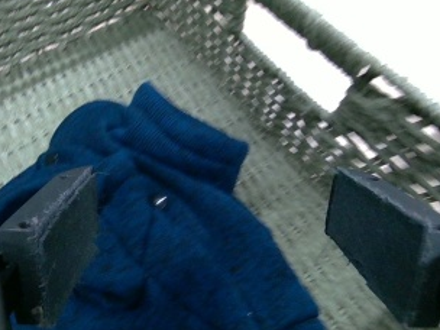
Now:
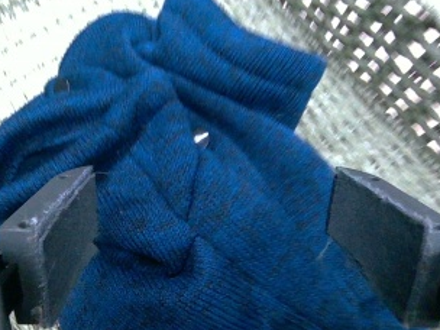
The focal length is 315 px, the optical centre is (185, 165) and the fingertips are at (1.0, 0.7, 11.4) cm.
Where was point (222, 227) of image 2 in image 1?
[167, 269]
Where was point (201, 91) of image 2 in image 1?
[159, 166]
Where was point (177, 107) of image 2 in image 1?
[139, 178]
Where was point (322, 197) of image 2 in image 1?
[250, 246]
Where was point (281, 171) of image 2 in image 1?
[219, 227]
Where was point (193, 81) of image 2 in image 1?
[152, 158]
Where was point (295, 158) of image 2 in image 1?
[230, 216]
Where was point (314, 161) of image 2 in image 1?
[244, 218]
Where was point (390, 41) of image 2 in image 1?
[301, 126]
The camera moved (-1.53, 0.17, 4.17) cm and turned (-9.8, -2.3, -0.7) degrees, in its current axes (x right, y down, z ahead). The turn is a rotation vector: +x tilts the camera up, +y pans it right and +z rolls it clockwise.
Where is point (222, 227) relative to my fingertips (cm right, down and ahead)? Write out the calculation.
Same point in image 1: (167, 269)
Lens distortion: small
Without the rotation = (167, 269) rotated by (9.8, 2.3, 0.7) degrees = (179, 212)
Disparity in x = 179 - 222 = -43 px
Pixels from centre = 179 - 185 = -6 px
Depth = (focal length · move right - pixels from centre · move ahead) / disparity = (315 · (-1.53) - (-6) · 4.17) / (-43) = (-481.95 - (-25.02)) / (-43) = -456.93 / (-43) = 10.6 cm
Right of the camera = (x - centre x) · depth / focal length = (222 - 185) · 10.6 / 315 = 1.2 cm
Down from the camera = (y - centre y) · depth / focal length = (227 - 165) · 10.6 / 315 = 2.1 cm
Offset = (right, down, depth) - fingertips = (1.2, 2.1, 10.6) - (1.0, 0.7, 11.4) = (0.2, 1.4, -0.8) cm
Between the fingers? maybe
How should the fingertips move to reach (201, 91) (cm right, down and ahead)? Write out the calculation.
Same point in image 1: (159, 166)
Lens distortion: small
Without the rotation = (159, 166) rotated by (9.8, 2.3, 0.7) degrees = (172, 111)
Disparity in x = 172 - 201 = -29 px
Pixels from centre = 172 - 185 = -13 px
Depth = (focal length · move right - pixels from centre · move ahead) / disparity = (315 · (-1.53) - (-13) · 4.17) / (-29) = (-481.95 - (-54.21)) / (-29) = -427.74 / (-29) = 14.7 cm
Right of the camera = (x - centre x) · depth / focal length = (201 - 185) · 14.7 / 315 = 0.7 cm
Down from the camera = (y - centre y) · depth / focal length = (91 - 165) · 14.7 / 315 = -3.5 cm
Offset = (right, down, depth) - fingertips = (0.7, -3.5, 14.7) - (1.0, 0.7, 11.4) = (-0.3, -4.2, 3.3) cm
Between the fingers? no
